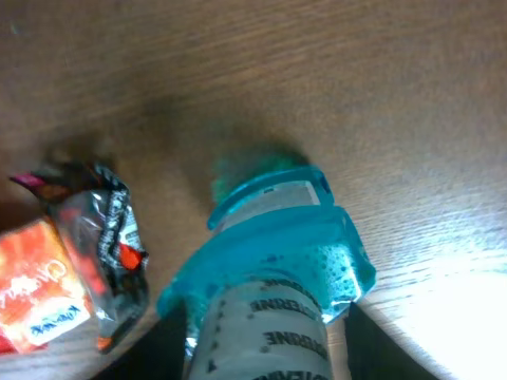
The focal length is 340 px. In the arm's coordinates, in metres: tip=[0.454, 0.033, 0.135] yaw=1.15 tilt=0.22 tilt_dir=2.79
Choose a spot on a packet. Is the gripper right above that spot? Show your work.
Packet: pixel (78, 189)
Where the gripper would land: (268, 196)
Offset right in the picture ≈ -0.121 m
Offset up in the picture ≈ 0.008 m
Picture right, in the arm's axes = (cos(yaw), sin(yaw)) = (cos(1.15), sin(1.15)) = (0.408, 0.913)
Picture up, in the arm's axes = (-sin(yaw), cos(yaw)) = (-0.913, 0.408)
Move = offset right · picture right + offset up · picture up = -0.121 · (0.408, 0.913) + 0.008 · (-0.913, 0.408) = (-0.057, -0.107) m
Goal = tip + move = (0.454, 0.033) + (-0.057, -0.107) = (0.397, -0.074) m
Distance to move = √((-0.057)² + (-0.107)²) = 0.121 m
Lined up (within 0.02 m)? 0.121 ≥ 0.02, so no
